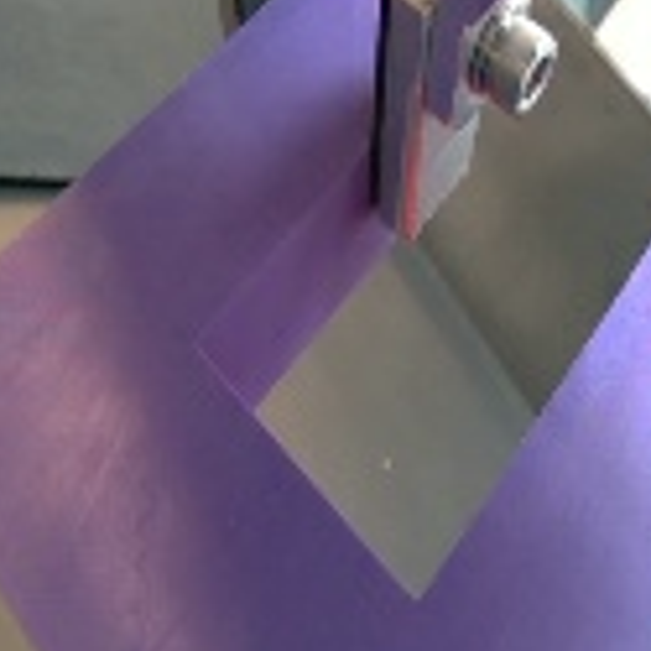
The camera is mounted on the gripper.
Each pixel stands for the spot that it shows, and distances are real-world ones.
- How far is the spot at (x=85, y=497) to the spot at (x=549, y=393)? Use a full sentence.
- The estimated distance from the spot at (x=549, y=393) to the spot at (x=85, y=497) is 40.6 centimetres.
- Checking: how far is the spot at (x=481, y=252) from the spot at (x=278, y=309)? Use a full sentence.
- Measured point to point, the spot at (x=481, y=252) and the spot at (x=278, y=309) are 37.0 centimetres apart.
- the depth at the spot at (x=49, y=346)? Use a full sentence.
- The camera is separated from the spot at (x=49, y=346) by 16.1 centimetres.
